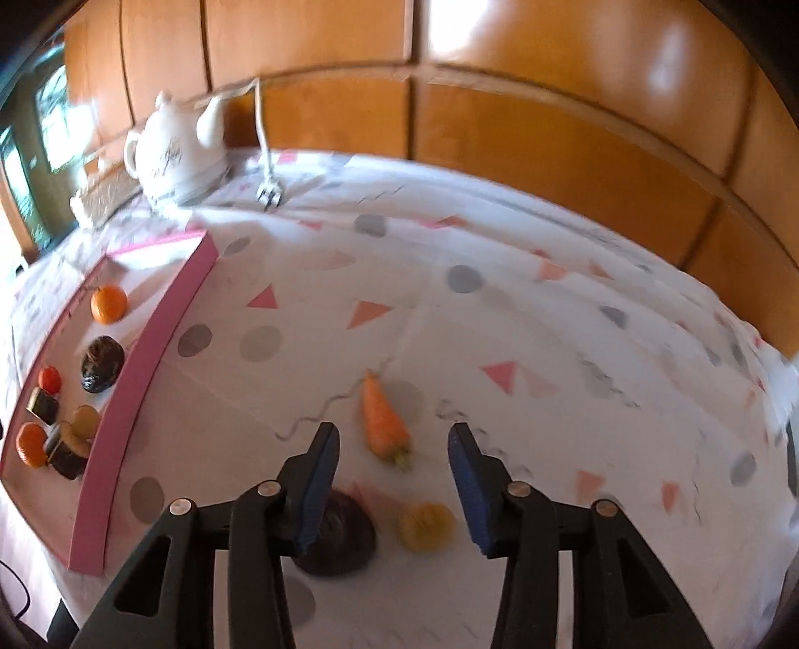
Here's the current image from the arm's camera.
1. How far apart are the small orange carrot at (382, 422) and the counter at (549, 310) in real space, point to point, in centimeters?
Around 16.2 centimeters, point to point.
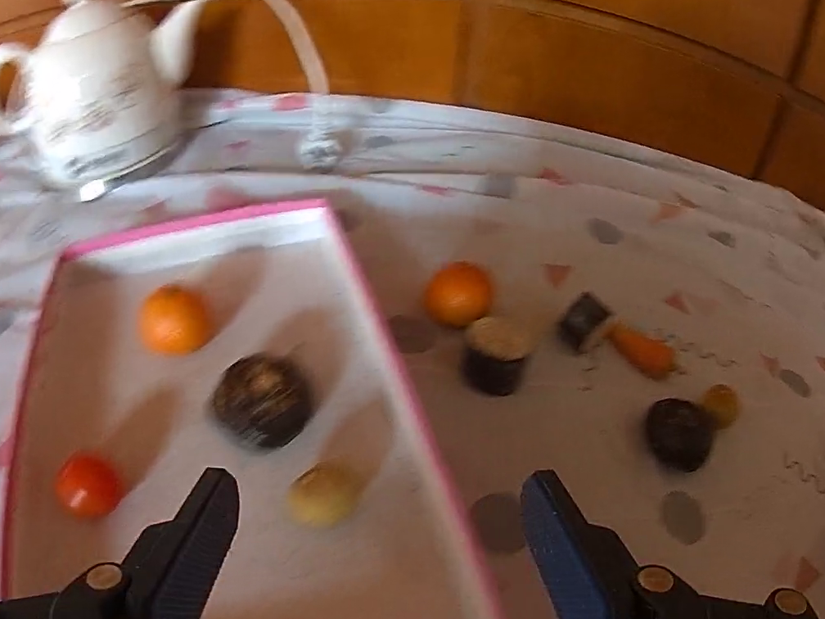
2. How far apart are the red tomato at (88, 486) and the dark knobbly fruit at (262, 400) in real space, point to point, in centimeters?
Around 8.7 centimeters, point to point.
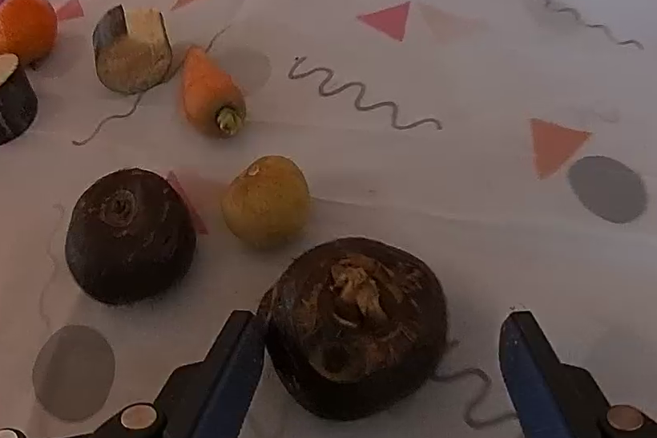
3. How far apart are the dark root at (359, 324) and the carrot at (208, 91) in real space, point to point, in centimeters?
Around 10.0 centimeters, point to point.
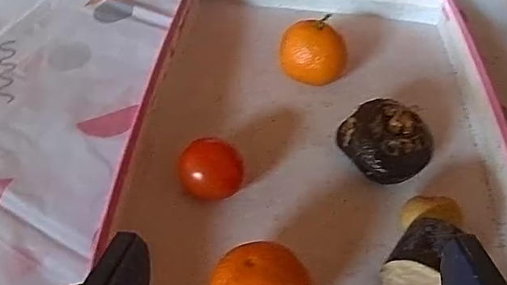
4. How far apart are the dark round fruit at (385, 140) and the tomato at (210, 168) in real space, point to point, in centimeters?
Around 8.4 centimeters, point to point.
